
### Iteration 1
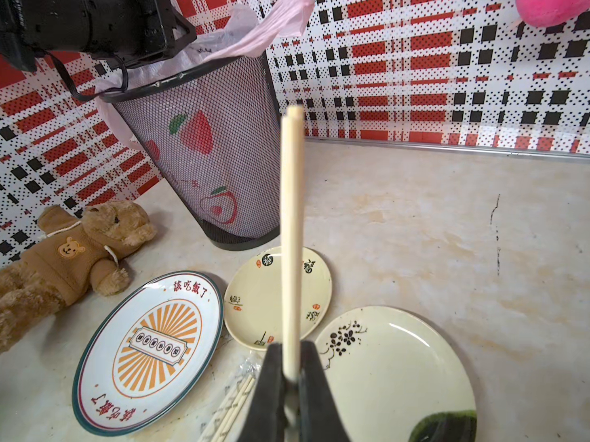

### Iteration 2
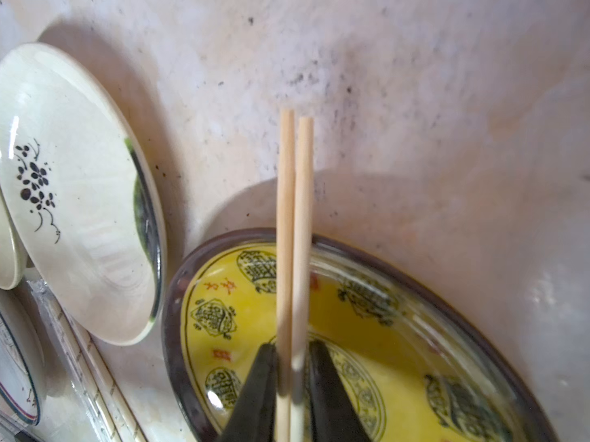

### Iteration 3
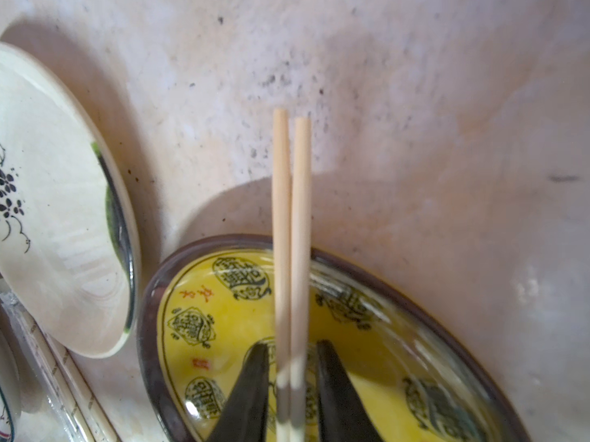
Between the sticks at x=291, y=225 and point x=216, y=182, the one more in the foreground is the sticks at x=291, y=225.
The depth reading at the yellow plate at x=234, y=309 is 11.6 centimetres.
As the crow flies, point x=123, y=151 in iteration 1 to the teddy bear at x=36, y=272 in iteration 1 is 37.0 centimetres.
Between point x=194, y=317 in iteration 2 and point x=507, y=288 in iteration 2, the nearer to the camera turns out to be point x=507, y=288 in iteration 2.
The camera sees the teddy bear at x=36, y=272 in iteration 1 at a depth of 43.5 centimetres.
